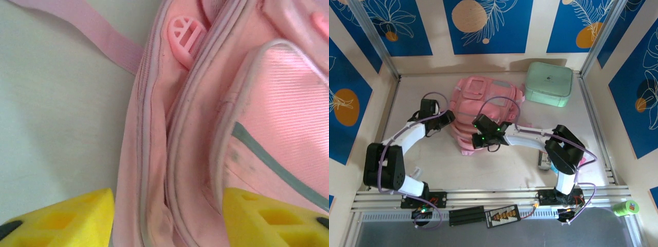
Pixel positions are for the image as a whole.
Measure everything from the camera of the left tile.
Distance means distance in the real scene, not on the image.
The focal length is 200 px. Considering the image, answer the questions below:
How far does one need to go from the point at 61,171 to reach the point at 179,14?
136 millimetres

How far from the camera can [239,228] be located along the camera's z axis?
0.245ft

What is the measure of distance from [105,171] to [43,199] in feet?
0.149

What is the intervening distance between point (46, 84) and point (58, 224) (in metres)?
0.107

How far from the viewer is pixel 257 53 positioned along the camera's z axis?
140 millimetres

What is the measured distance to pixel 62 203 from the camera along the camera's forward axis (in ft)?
0.250

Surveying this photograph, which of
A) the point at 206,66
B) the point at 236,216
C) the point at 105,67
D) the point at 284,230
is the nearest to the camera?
the point at 284,230

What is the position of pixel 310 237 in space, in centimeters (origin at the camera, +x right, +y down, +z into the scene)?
(4.2, 3.3, 5.8)

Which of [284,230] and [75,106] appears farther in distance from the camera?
[75,106]

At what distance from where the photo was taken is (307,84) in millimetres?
161

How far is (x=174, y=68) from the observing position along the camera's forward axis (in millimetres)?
129

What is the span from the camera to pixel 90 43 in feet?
0.520

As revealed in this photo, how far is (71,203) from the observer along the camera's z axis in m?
0.076

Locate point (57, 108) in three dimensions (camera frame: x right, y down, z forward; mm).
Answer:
(-78, -10, 146)

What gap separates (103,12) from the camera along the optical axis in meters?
0.162

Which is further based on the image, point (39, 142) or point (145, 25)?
point (145, 25)

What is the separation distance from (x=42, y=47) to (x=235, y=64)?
0.137 metres

